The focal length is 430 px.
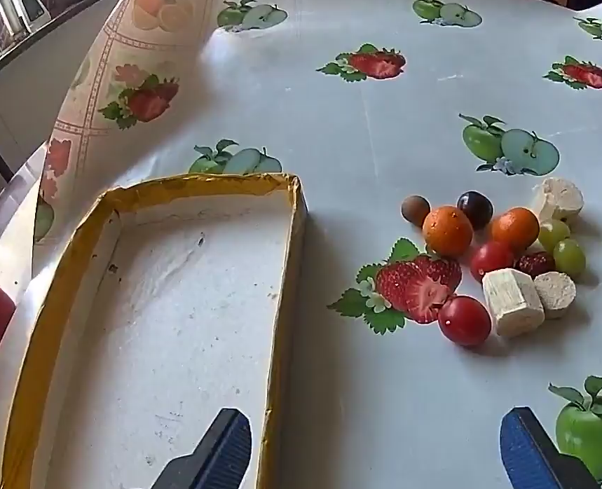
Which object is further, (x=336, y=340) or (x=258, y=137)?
(x=258, y=137)

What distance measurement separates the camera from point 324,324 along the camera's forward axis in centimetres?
28.7

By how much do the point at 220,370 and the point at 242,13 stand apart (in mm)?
466

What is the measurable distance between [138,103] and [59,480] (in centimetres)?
39.8

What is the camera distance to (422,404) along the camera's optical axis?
0.770 ft

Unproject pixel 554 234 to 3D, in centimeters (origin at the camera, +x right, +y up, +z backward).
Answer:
(18.1, 1.2, -27.3)

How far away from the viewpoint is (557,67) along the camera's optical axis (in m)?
0.426

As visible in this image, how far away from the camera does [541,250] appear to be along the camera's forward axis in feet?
0.923

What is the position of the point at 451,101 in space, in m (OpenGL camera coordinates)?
(0.144, 0.147, -0.396)

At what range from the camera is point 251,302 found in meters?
0.309

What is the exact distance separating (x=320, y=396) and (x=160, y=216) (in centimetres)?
22.3

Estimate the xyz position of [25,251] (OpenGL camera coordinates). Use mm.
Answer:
(-373, 5, -496)

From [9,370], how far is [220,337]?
218 millimetres

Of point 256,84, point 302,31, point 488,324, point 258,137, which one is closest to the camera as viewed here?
point 488,324

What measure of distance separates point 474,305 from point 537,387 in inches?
2.57

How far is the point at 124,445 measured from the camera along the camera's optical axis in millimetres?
254

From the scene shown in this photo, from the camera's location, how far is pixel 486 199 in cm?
30.5

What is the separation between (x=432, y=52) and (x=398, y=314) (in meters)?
0.331

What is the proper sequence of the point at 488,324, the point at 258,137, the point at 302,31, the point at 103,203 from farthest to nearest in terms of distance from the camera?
1. the point at 302,31
2. the point at 258,137
3. the point at 103,203
4. the point at 488,324

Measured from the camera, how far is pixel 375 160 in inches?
14.47

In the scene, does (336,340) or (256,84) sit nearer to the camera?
(336,340)

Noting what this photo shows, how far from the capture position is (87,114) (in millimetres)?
443

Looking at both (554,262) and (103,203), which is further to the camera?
(103,203)
